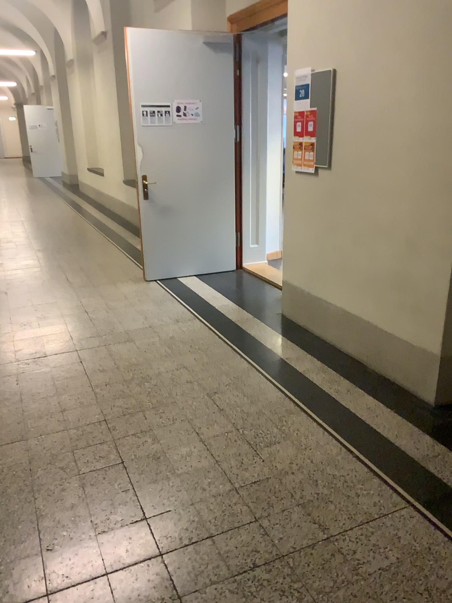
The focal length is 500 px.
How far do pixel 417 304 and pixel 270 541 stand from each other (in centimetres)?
154

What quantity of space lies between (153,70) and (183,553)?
417 cm

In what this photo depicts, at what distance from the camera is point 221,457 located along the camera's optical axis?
237 centimetres

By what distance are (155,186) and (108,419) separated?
2818mm

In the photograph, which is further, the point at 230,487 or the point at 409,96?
the point at 409,96

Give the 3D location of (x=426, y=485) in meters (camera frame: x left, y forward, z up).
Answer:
(-0.87, 2.16, -0.82)

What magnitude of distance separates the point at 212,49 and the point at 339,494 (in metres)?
4.23

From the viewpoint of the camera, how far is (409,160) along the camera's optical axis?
2676 millimetres

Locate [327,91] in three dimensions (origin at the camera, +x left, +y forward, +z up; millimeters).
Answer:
(-669, 3268, 1328)

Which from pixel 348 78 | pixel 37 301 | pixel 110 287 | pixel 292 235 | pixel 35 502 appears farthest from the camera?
pixel 110 287

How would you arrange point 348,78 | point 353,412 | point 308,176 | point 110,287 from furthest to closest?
point 110,287, point 308,176, point 348,78, point 353,412

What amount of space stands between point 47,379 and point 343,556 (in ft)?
6.87

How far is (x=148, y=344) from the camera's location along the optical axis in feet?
12.0

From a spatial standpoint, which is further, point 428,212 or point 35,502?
point 428,212

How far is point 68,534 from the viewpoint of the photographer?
1928mm

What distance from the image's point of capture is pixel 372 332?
10.5 feet

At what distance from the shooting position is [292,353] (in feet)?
11.5

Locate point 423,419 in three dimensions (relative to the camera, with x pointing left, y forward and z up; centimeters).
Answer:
(-105, 263, -65)

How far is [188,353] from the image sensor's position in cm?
350

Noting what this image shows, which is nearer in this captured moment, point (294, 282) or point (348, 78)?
point (348, 78)

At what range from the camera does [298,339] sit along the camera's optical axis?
373 cm

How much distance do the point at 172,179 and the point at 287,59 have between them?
1810mm

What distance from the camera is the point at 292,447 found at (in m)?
2.44
